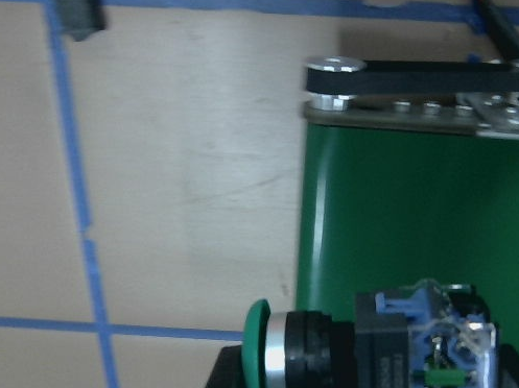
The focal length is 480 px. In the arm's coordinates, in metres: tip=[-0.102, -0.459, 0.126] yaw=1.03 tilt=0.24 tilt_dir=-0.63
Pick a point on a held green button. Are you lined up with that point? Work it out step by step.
Held green button: pixel (376, 370)
Where the gripper would land: (364, 364)
Error right in the image ≈ 0.002 m
Error up in the image ≈ 0.019 m
Image right, in the arm's axes = (cos(yaw), sin(yaw)) = (cos(1.03), sin(1.03)) = (0.515, 0.857)
Image up, in the arm's axes = (-sin(yaw), cos(yaw)) = (-0.857, 0.515)
Move = error right · image right + error up · image up = 0.002 · (0.515, 0.857) + 0.019 · (-0.857, 0.515) = (-0.015, 0.011) m
New position = tip + move = (-0.102, -0.459) + (-0.015, 0.011) = (-0.117, -0.448) m
Length of the move = √((-0.015)² + 0.011²) = 0.019 m
Lined up (within 0.02 m)? 0.019 < 0.02, so yes
